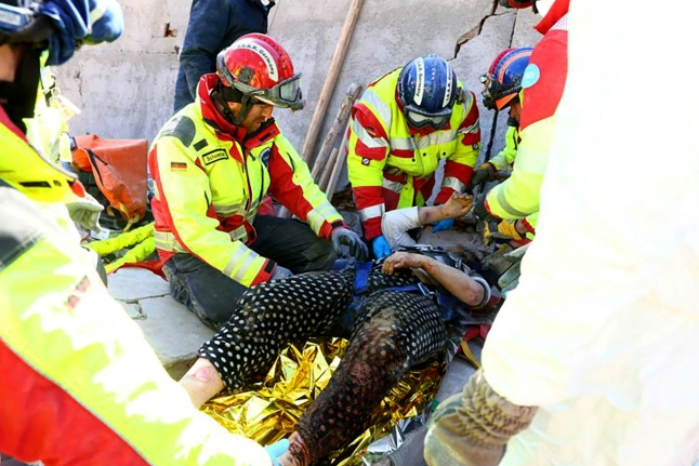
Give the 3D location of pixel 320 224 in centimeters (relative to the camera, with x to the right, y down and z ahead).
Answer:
(-18, -6, 372)

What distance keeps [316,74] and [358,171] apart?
5.06ft

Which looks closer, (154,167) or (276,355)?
(276,355)

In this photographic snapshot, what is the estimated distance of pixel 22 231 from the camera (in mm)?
808

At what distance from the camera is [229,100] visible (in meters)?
3.07

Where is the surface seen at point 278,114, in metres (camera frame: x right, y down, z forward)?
(-0.66, -1.12, 5.44)

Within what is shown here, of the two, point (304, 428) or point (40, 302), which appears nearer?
point (40, 302)

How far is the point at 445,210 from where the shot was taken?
375 centimetres

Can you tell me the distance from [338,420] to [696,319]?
1270mm

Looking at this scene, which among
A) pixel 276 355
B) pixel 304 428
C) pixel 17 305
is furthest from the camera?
pixel 276 355

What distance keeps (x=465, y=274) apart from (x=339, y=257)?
933 mm

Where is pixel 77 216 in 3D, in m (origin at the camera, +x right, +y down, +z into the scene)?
(-0.82, -0.05, 1.72)

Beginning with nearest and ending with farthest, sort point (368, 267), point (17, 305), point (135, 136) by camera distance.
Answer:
point (17, 305), point (368, 267), point (135, 136)

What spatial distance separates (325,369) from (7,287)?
6.25 ft

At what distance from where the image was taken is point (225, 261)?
299 cm

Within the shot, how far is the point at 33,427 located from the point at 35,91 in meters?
0.56

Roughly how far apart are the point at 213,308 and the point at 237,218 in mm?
606

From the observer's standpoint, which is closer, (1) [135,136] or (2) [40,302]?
(2) [40,302]

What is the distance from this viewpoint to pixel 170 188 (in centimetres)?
296

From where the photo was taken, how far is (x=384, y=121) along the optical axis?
12.7ft

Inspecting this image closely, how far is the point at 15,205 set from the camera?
0.82 meters

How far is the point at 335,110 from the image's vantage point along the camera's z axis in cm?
494

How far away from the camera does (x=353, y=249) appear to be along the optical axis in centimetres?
351
